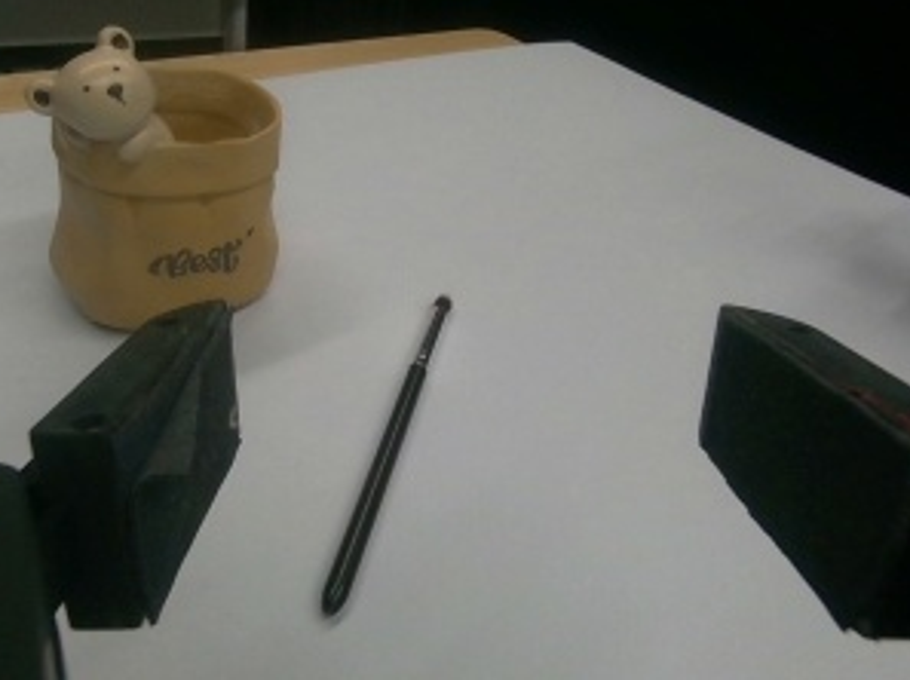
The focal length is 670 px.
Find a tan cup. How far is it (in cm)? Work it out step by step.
Position in the image: (163, 234)
Opposite edges: (64, 196), (272, 202)
Apparent size = sqrt((272 - 64)**2 + (202 - 196)**2) = 208 px
True size ~ 7.0 cm
Depth = focal length * true size / apparent size = 670 * 7.0 / 208 = 22.5 cm
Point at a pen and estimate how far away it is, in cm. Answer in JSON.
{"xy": [387, 448], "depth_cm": 22.6}
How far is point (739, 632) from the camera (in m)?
0.201
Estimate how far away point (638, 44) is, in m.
0.822
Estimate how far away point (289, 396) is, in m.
0.242
